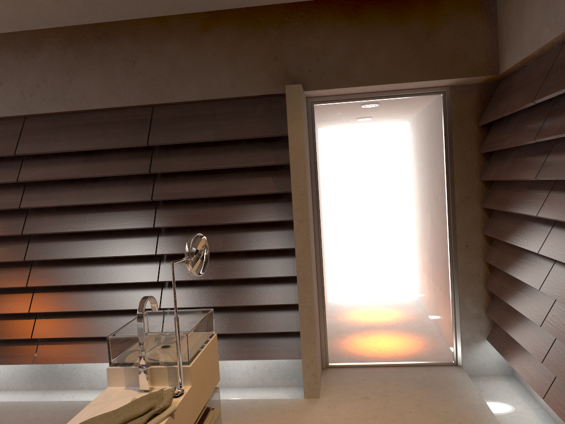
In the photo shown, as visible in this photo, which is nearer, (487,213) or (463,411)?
(463,411)

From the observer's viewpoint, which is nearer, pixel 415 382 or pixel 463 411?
pixel 463 411

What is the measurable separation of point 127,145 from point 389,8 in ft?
6.48

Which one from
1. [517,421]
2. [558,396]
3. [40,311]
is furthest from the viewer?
[40,311]

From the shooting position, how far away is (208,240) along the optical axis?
338cm

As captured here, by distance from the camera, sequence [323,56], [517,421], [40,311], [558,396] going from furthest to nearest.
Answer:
[40,311] → [323,56] → [517,421] → [558,396]

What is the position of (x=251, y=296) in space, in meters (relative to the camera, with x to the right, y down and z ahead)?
(-0.21, 0.58, 3.37)

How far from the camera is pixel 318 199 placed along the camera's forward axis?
3.59m

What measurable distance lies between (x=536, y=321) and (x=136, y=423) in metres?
2.05

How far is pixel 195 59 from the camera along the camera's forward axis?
336 cm

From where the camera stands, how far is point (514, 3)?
282cm

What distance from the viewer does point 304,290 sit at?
123 inches

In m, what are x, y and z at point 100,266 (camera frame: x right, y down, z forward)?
(-1.31, 0.39, 3.51)

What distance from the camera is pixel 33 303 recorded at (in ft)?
11.7

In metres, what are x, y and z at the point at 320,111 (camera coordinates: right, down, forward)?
(0.28, -0.73, 3.56)

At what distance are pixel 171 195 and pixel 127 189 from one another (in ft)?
1.09

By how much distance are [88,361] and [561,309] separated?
3027mm

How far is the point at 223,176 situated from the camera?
11.1ft

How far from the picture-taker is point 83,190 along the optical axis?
3.48 m

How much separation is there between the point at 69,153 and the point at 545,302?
3194 millimetres

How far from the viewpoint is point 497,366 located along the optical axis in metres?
3.50

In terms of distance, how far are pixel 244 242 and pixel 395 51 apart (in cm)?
162

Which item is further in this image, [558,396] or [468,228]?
[468,228]
